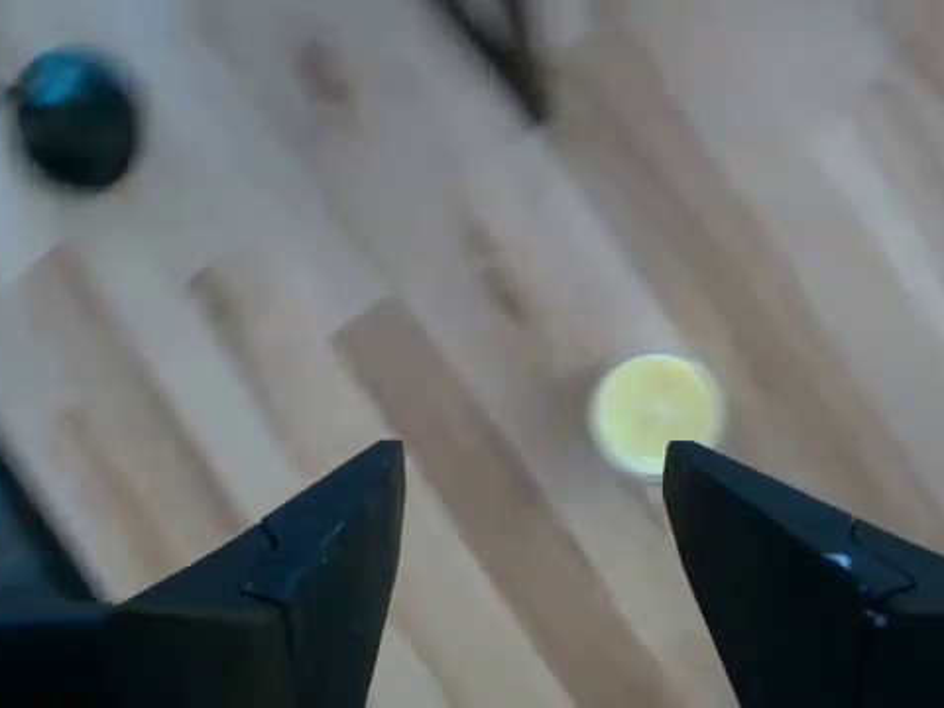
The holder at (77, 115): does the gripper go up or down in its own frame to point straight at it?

up

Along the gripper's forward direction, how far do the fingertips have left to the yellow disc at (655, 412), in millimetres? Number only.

124

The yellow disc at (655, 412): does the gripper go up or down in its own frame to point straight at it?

down

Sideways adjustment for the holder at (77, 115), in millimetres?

left by 200

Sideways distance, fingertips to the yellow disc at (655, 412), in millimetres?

right by 54

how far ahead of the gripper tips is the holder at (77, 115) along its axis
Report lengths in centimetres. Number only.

21.6

